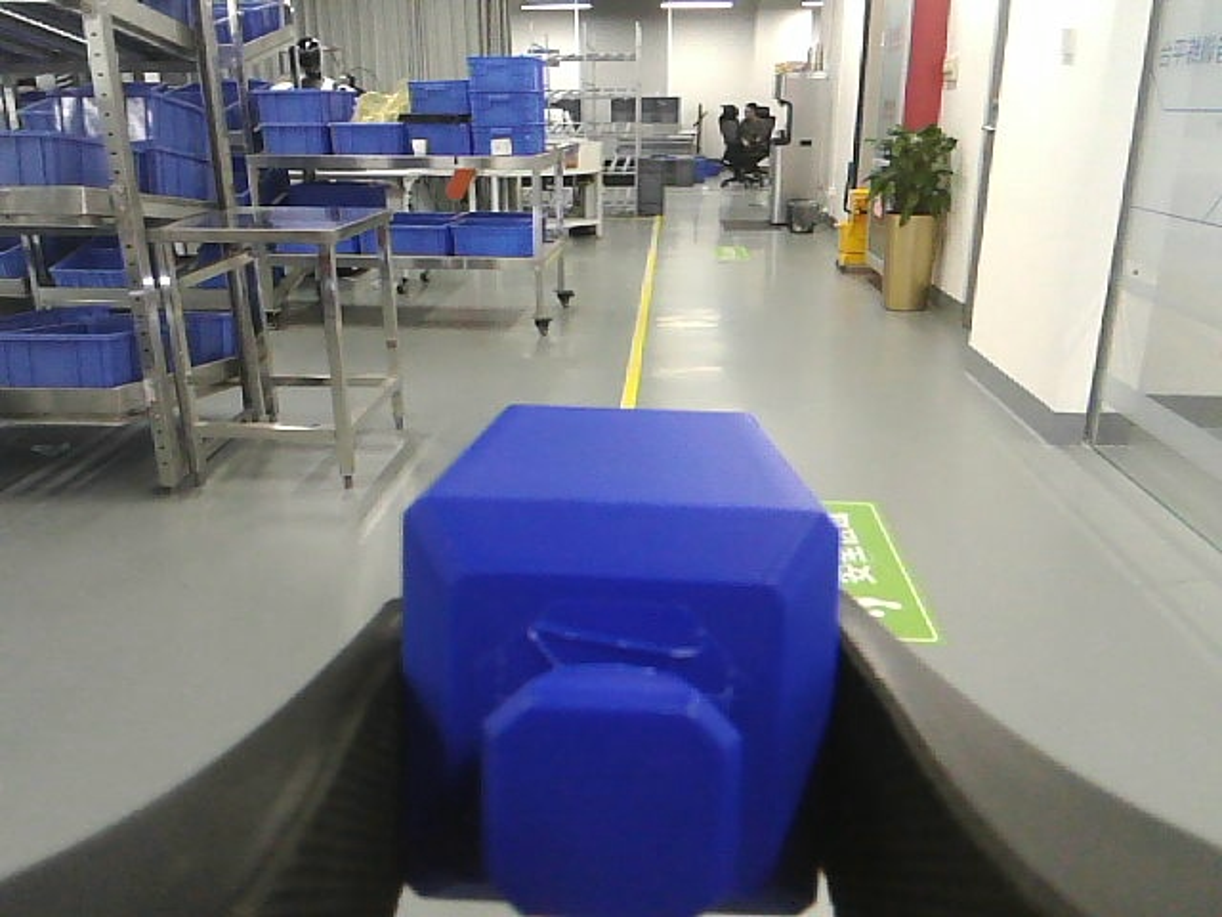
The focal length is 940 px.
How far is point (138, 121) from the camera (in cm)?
283.3
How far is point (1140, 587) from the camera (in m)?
2.268
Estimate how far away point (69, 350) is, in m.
2.602
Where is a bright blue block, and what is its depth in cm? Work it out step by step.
Pixel: (646, 539)
Endpoints: (403, 659), (835, 665)
Apparent size = √((835 - 403)² + (665 - 659)²) = 432 px
True size ≈ 4.5 cm
Depth = focal length × true size / apparent size = 940 × 4.5 / 432 = 9.8 cm
